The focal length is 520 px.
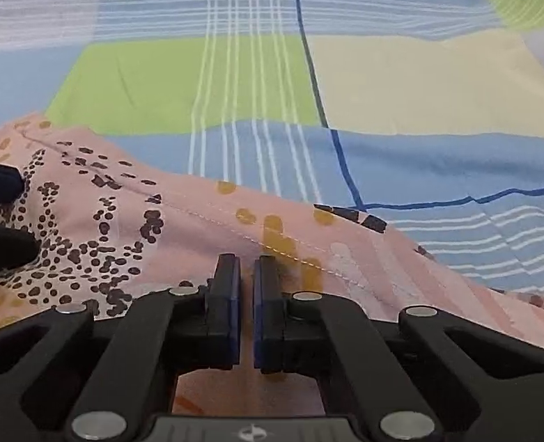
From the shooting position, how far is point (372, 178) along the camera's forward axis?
24.2 centimetres

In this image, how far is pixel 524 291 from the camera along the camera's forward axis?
18.4 centimetres

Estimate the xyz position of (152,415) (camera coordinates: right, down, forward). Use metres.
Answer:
(-0.016, 0.027, 0.066)

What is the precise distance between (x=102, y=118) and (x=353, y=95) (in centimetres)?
15.6

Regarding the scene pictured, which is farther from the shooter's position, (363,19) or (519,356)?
(363,19)

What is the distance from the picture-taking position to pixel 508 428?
5.7 centimetres

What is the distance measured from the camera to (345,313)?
0.314 ft

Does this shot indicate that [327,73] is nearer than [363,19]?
Yes

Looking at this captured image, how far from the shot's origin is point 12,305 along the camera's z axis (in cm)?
15.5

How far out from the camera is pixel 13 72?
0.35 m

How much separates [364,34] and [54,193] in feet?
0.94

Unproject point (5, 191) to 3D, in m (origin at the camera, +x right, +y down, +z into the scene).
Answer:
(-0.112, -0.010, 0.199)

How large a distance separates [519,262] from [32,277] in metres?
0.19

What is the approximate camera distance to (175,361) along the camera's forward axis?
0.09 meters

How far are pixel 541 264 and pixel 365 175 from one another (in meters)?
0.09

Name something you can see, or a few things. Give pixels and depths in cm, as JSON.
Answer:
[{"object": "garment", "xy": [134, 241], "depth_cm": 17.4}]

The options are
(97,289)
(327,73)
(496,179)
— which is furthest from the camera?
(327,73)

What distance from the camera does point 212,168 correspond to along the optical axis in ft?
0.83
